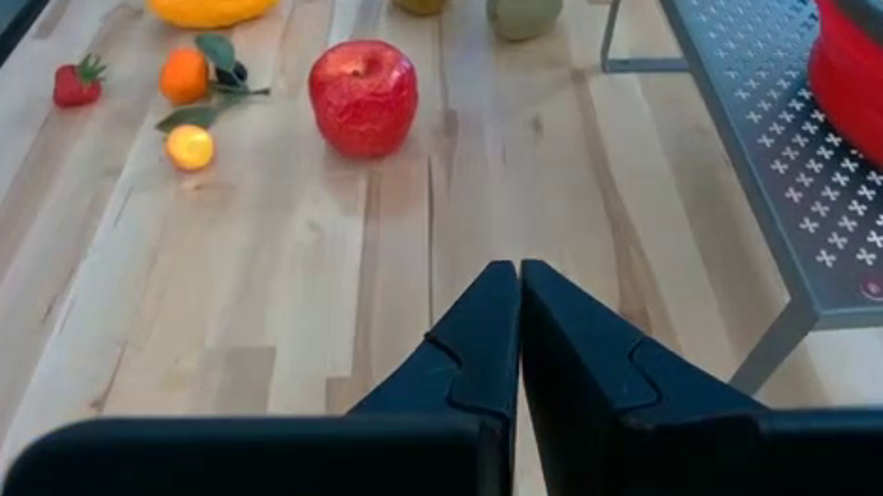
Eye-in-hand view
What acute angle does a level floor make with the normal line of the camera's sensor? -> 55 degrees
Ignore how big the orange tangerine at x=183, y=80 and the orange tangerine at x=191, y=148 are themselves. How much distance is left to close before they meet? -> 2 inches
